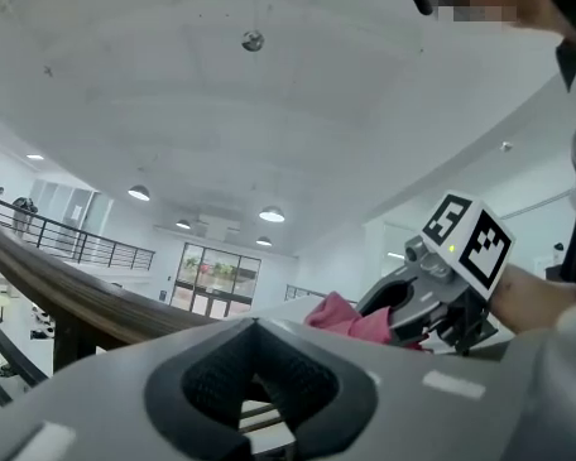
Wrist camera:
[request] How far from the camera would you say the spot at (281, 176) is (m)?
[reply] That's 4.026 m.
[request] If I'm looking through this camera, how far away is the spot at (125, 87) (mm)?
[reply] The depth is 1906 mm.
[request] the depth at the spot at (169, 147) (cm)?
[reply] Around 331.0 cm.
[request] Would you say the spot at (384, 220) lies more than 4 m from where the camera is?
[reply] No
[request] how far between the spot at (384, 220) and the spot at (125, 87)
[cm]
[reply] approx 465.6 cm
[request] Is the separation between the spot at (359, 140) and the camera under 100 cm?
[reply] No
